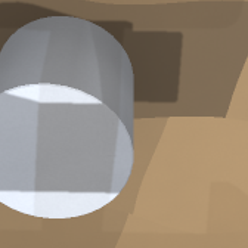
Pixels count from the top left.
- Compute the depth of the spot at (164, 104) in camera coordinates. Answer in a sentence.
- Along the camera's viewing axis, the spot at (164, 104) is 196 mm out.
- Could you estimate how far the spot at (220, 124) is from the camera? Answer in a sentence.
- The spot at (220, 124) lies at roughly 200 mm from the camera.
- How far do you reckon the cylinder at pixel (55, 120) is from the spot at (171, 5)? Answer in a sentence.
- The cylinder at pixel (55, 120) and the spot at (171, 5) are 54 mm apart.
- Quick one: depth of the cylinder at pixel (55, 120)? Answer in a sentence.
- The cylinder at pixel (55, 120) sits 150 mm from the camera.
- Where along the depth axis is the spot at (58, 130), counting from the camera? Answer in a sentence.
- The range from the camera to the spot at (58, 130) is 151 mm.
- What's the camera's distance to the spot at (205, 245)? Answer in a sentence.
- The distance between the lens and the spot at (205, 245) is 232 mm.
- distance camera the spot at (238, 151)
Answer in a sentence.
- The spot at (238, 151) appears at a camera distance of 206 mm.
- Please give distance of the spot at (205, 245) from the spot at (58, 130). Answer in a sentence.
- Measured in 3D, the distance from the spot at (205, 245) to the spot at (58, 130) is 106 mm.
